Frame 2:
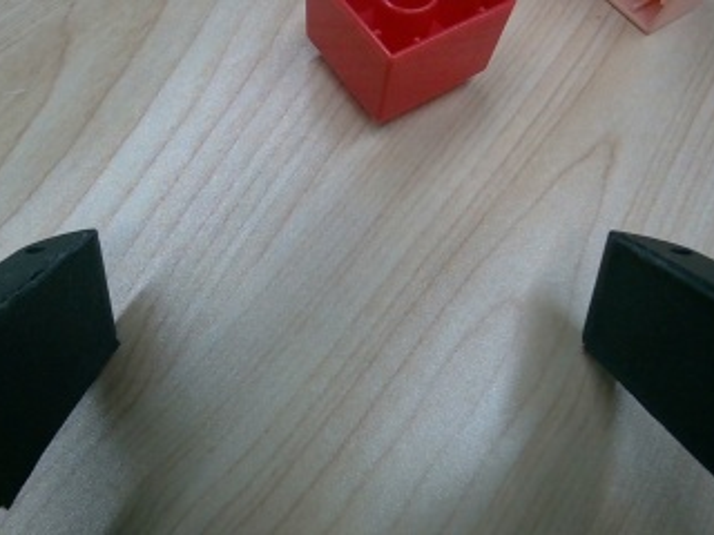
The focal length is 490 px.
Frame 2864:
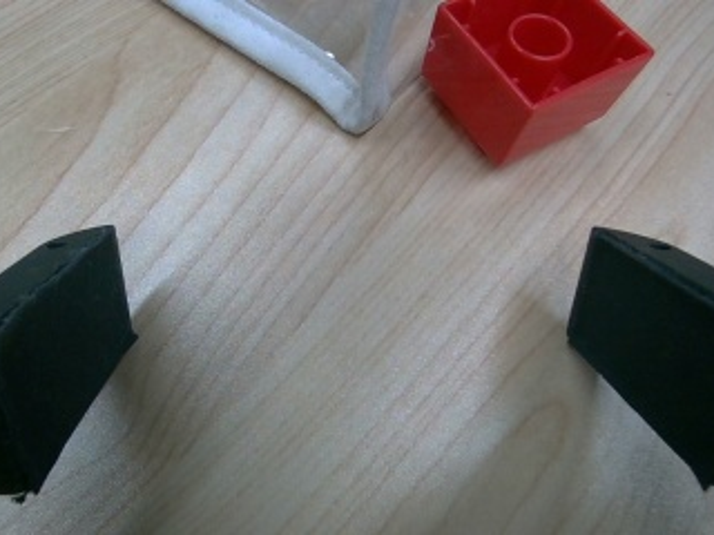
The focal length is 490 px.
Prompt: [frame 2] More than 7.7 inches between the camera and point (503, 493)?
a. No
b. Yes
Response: a. No

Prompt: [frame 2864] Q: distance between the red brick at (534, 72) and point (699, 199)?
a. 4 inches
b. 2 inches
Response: b. 2 inches

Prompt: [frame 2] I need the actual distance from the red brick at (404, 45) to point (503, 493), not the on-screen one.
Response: 4 inches

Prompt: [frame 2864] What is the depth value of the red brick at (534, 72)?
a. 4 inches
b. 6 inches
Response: a. 4 inches

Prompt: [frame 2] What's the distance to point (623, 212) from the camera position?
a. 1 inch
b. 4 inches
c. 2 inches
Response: b. 4 inches

